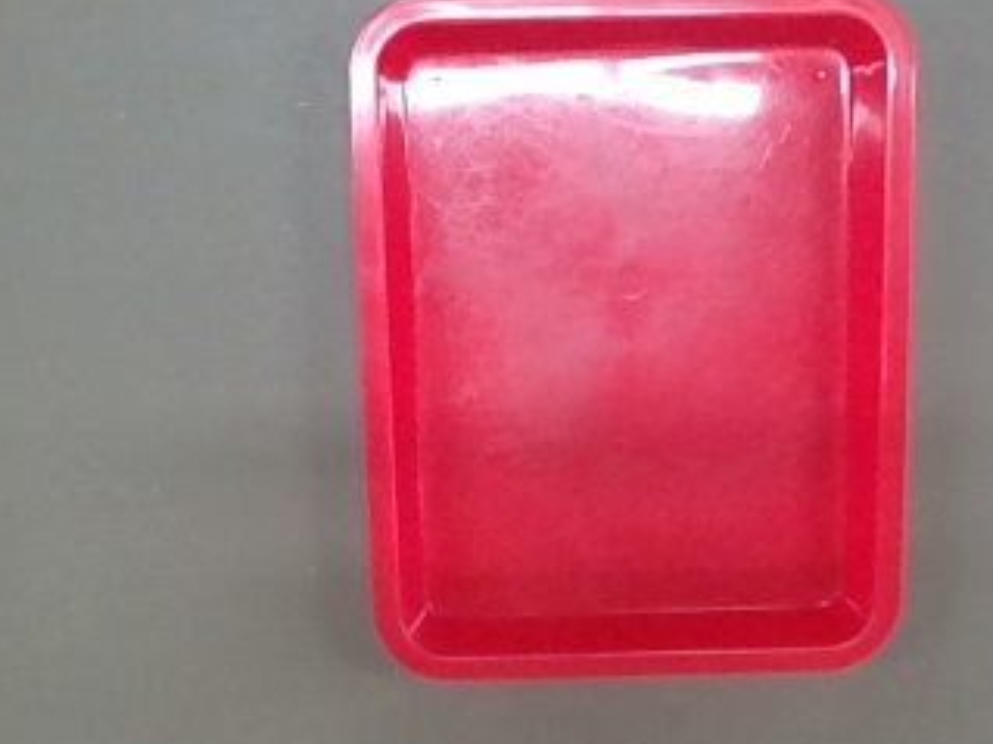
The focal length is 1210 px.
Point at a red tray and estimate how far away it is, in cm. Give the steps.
Position in the image: (636, 197)
Opposite edges: (363, 339), (908, 327)
Span in the image = sqrt((908 - 363)^2 + (339 - 327)^2) = 545 px
Real span: about 26.3 cm
Depth = focal length * real span / span in the image = 1210 * 26.3 / 545 = 58.4 cm
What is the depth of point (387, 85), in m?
0.570
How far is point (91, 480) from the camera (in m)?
0.622
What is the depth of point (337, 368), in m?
0.612
